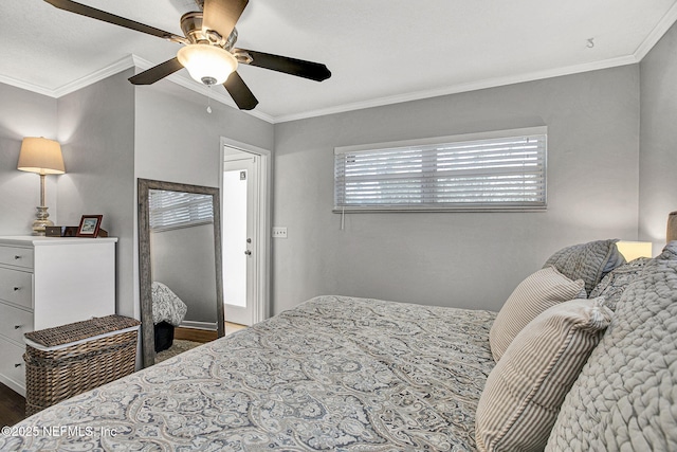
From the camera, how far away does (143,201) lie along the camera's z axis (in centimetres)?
253

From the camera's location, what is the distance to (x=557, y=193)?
2.57 meters

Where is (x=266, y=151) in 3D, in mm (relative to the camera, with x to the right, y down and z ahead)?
(-825, -843, 3760)

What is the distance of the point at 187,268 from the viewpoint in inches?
115

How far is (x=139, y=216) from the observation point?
253cm

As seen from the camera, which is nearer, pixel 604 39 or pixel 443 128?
pixel 604 39

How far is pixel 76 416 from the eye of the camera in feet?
2.93

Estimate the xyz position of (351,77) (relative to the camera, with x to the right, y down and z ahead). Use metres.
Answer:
(0.11, -1.24, 2.77)

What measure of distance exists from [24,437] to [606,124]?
341 cm

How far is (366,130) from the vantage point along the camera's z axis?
333 cm

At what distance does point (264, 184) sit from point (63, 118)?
1905 mm

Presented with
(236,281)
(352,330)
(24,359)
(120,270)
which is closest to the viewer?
(352,330)

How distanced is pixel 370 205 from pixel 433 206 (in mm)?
610

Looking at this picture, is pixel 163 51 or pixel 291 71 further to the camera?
pixel 163 51

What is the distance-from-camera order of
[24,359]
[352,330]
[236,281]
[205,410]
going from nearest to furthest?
1. [205,410]
2. [352,330]
3. [24,359]
4. [236,281]

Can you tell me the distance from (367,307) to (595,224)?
72.1 inches

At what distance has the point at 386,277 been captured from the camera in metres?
3.19

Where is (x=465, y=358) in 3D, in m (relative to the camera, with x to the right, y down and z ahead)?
(0.51, 0.53, 1.33)

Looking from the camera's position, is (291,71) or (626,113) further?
(626,113)

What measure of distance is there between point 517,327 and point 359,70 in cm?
219

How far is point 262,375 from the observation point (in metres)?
1.17

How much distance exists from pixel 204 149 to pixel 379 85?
169 centimetres

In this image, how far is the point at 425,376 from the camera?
118cm
